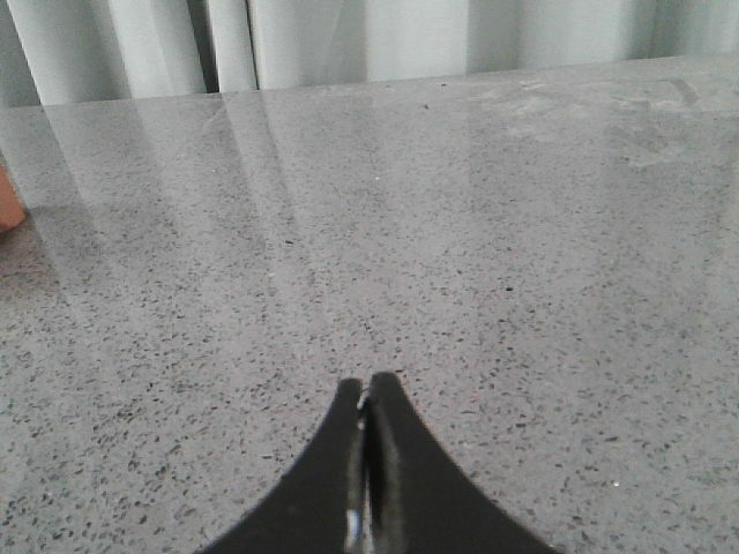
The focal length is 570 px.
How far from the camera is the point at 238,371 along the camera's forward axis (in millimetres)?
229

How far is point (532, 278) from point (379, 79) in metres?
0.43

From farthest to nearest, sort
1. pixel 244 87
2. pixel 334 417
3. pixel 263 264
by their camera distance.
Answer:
pixel 244 87 → pixel 263 264 → pixel 334 417

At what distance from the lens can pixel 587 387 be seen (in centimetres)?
20.4

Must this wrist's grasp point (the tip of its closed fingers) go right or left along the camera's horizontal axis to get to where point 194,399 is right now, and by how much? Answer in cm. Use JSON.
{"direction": "left", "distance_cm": 6.8}

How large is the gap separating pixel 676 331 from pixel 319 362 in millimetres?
141

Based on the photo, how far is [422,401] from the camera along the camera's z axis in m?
0.20

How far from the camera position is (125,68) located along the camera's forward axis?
0.65m

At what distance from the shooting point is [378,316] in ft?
0.82

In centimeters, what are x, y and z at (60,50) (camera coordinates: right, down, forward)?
(-33.7, -23.6, 63.4)

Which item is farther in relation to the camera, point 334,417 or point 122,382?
point 122,382

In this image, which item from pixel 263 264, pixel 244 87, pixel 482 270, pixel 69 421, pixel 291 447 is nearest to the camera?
pixel 291 447

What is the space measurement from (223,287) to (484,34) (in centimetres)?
45.4

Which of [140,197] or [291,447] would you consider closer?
[291,447]

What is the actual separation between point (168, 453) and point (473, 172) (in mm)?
265

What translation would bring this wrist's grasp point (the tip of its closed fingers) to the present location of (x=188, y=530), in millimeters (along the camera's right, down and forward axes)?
(-55, 47, 53)

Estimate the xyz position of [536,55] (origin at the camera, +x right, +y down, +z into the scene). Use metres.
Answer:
(0.184, -0.224, 0.618)

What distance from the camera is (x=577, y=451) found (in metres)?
0.18

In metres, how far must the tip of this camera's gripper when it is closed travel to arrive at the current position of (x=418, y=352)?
0.11

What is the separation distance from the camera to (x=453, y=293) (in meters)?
0.26

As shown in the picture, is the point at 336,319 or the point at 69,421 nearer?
the point at 69,421

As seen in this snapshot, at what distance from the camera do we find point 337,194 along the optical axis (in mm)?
372

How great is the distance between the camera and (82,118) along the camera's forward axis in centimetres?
59.4

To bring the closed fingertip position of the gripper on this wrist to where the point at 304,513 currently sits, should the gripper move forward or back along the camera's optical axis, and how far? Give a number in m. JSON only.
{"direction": "back", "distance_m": 0.048}

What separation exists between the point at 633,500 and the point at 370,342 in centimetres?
11.0

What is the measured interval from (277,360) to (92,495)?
79 mm

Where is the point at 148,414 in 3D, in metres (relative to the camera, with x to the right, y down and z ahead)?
(-0.080, 0.056, 0.212)
